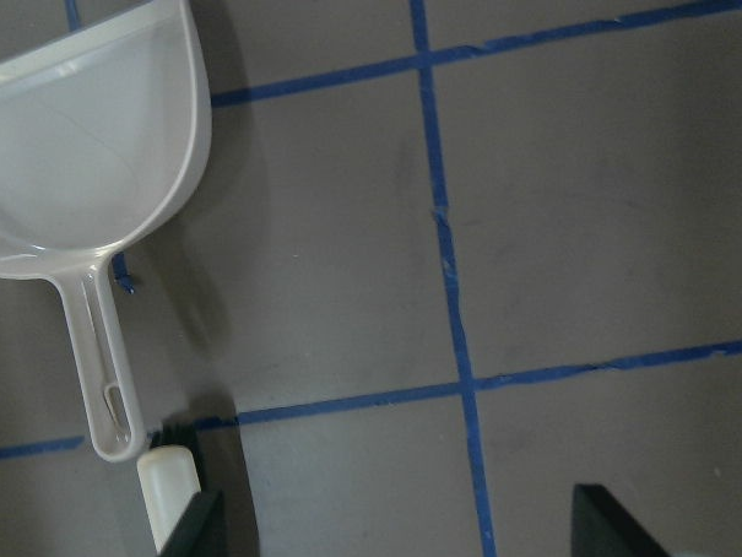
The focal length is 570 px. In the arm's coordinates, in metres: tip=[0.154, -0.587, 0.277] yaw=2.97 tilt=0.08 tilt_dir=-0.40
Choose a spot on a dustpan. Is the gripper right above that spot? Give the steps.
Dustpan: pixel (68, 158)
Spot straight below the gripper: (398, 343)
Error right in the picture ≈ -0.253 m
Error up in the picture ≈ 0.145 m
Picture right, in the arm's axes = (cos(yaw), sin(yaw)) = (cos(2.97), sin(2.97)) = (-0.985, 0.171)
Picture up, in the arm's axes = (-sin(yaw), cos(yaw)) = (-0.171, -0.985)
Move = error right * picture right + error up * picture up = -0.253 * (-0.985, 0.171) + 0.145 * (-0.171, -0.985) = (0.224, -0.186) m
New position = tip + move = (0.154, -0.587) + (0.224, -0.186) = (0.378, -0.773) m
Length of the move = sqrt(0.224^2 + (-0.186)^2) = 0.291 m
Lined up (within 0.02 m)? 0.291 >= 0.02, so no
